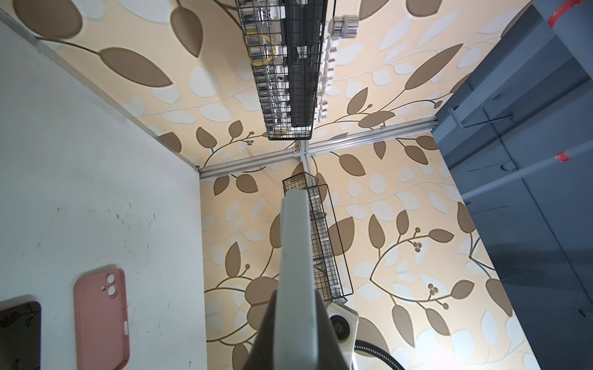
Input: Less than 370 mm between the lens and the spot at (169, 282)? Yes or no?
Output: no
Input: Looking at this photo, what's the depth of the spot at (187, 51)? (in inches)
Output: 15.9 in
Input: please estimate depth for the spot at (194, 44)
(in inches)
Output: 15.5 in
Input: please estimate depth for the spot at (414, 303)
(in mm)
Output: 655 mm
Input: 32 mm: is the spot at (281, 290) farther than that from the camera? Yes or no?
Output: yes
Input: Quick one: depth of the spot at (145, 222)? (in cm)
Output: 46.1 cm
